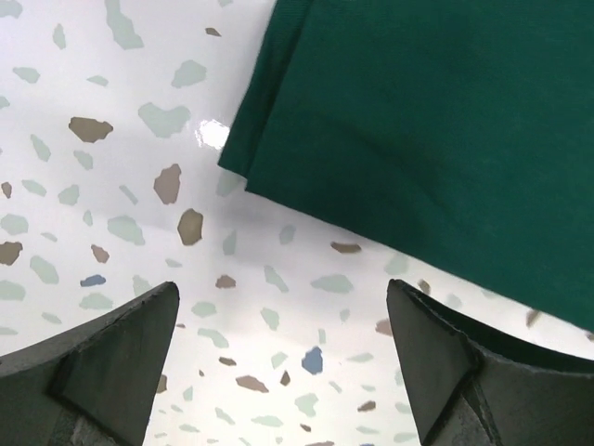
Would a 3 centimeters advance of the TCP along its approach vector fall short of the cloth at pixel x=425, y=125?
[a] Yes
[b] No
[a]
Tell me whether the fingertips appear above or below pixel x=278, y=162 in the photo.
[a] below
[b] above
[a]
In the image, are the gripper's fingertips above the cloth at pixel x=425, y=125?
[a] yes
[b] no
[b]
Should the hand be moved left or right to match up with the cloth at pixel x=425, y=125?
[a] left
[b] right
[b]
